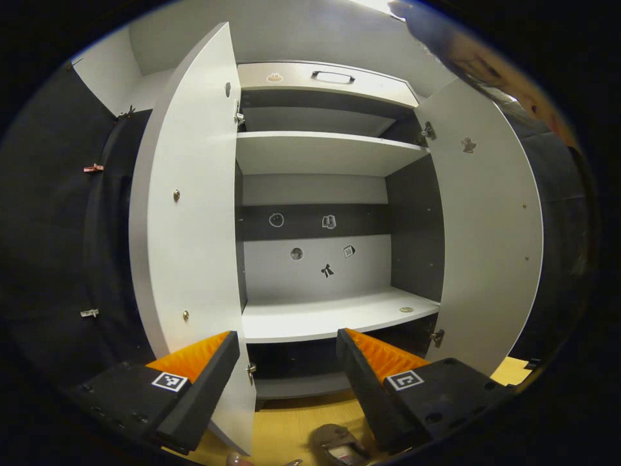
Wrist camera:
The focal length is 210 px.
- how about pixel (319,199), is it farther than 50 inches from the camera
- No
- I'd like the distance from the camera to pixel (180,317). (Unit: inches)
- About 4.6 inches.
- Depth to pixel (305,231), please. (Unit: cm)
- Approximately 65.6 centimetres.
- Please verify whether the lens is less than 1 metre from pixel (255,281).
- Yes
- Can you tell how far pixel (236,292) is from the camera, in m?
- Close to 0.323 metres.
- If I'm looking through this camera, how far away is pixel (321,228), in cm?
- I'd say 66.6 centimetres.
